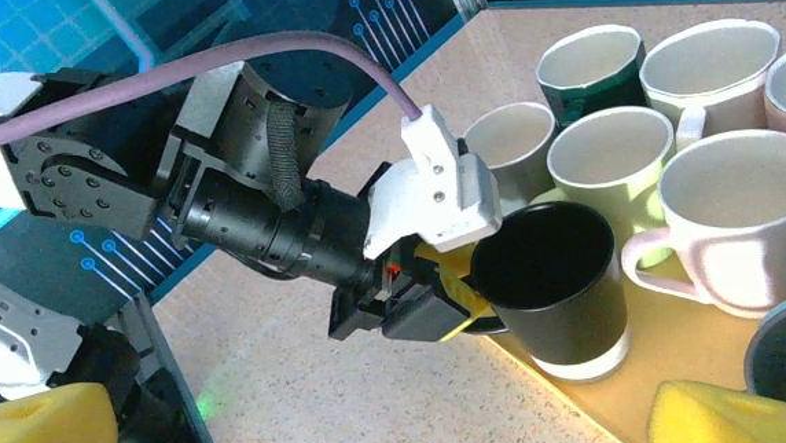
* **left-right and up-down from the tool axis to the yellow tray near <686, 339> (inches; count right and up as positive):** 8, -6
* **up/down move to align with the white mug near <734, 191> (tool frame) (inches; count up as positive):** -2
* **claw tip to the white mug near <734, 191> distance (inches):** 12
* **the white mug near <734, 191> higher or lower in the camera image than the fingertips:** higher
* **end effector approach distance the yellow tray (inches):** 8
